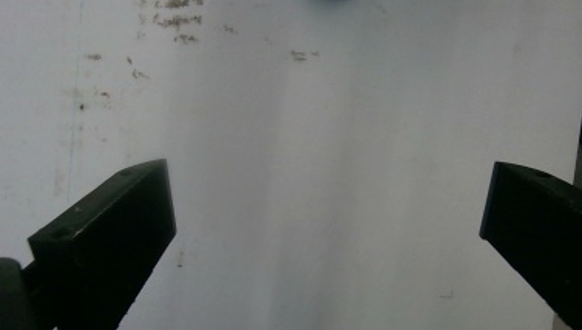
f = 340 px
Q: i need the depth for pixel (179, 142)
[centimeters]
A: That's 20.2 cm.
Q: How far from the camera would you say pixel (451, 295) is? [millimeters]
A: It's roughly 194 mm from the lens.
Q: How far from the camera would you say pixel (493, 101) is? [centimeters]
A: I'd say 18.9 cm.
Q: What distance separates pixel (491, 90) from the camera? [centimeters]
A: Somewhere near 18.9 cm.
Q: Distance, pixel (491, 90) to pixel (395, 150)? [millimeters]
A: approx 64 mm
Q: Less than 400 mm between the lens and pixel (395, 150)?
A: Yep.
